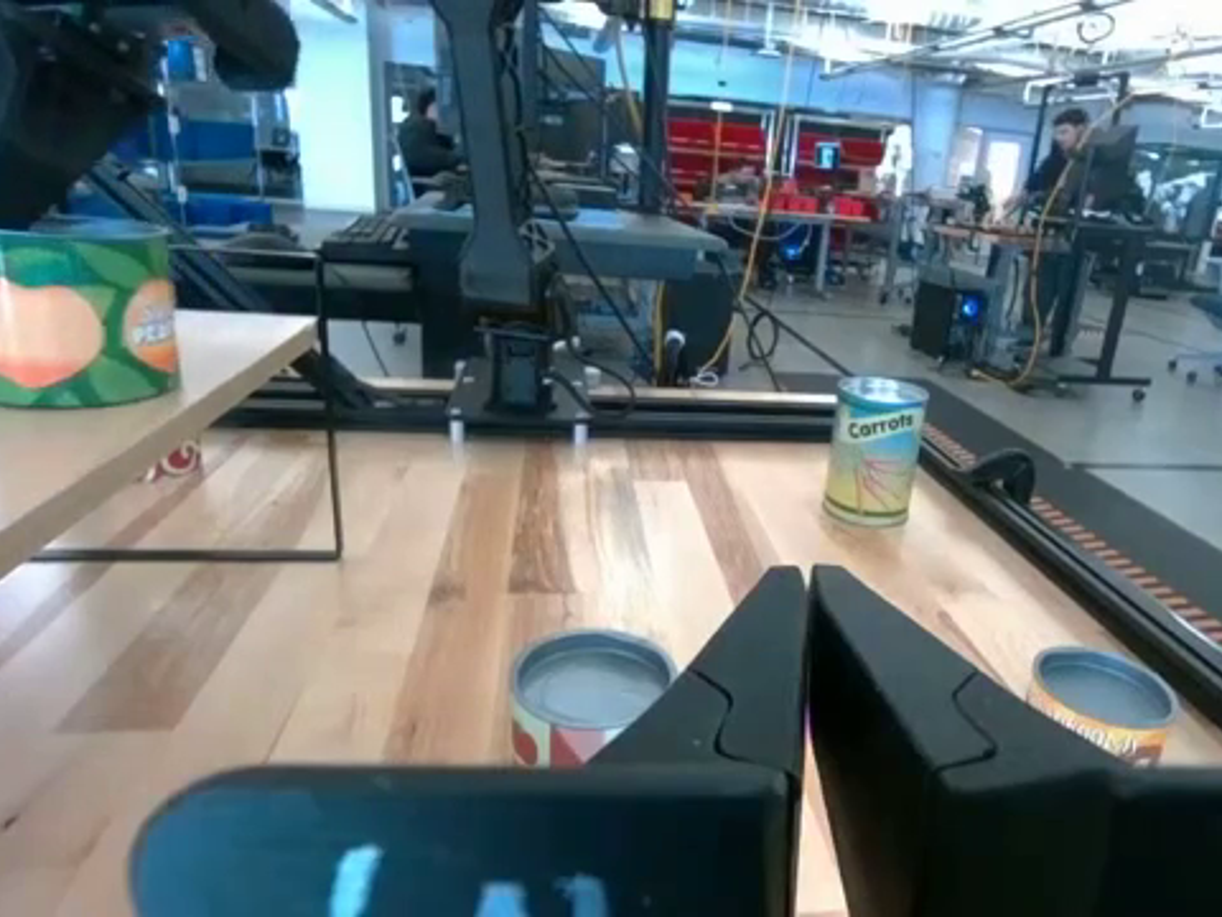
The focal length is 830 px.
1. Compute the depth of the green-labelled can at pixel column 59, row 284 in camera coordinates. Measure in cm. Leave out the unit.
26.6
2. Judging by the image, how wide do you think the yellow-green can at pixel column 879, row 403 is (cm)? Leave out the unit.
6.0
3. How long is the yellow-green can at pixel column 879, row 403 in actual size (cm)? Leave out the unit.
10.6
